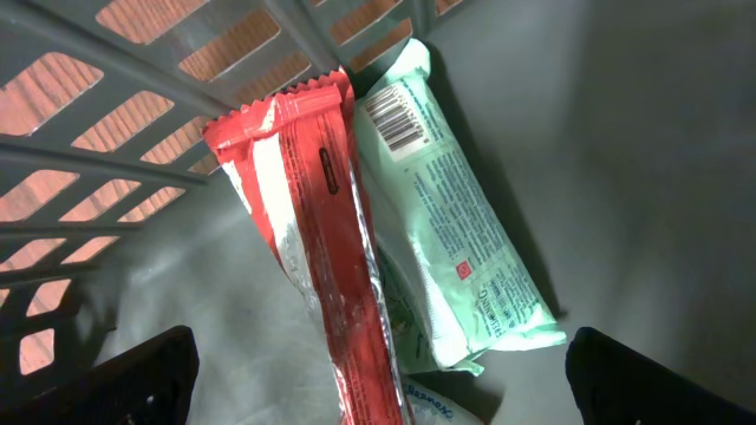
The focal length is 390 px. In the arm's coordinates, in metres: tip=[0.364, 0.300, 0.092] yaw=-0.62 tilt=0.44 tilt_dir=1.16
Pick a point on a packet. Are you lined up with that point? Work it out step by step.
Packet: at (481, 311)
Spot straight below the gripper: (383, 327)
Gap right in the picture ≈ 0.032 m
Gap up in the picture ≈ -0.002 m
Picture right, in the arm's axes = (cos(yaw), sin(yaw)) = (cos(-0.62), sin(-0.62)) = (0.814, -0.581)
Picture up, in the arm's axes = (-sin(yaw), cos(yaw)) = (0.581, 0.814)
Move = gap right × picture right + gap up × picture up = 0.032 × (0.814, -0.581) + (-0.002) × (0.581, 0.814) = (0.025, -0.020) m
Goal = tip + move = (0.364, 0.300) + (0.025, -0.020) = (0.389, 0.280) m
Length of the move = √(0.025² + (-0.020)²) = 0.032 m
Lined up (within 0.02 m)? 0.032 ≥ 0.02, so no
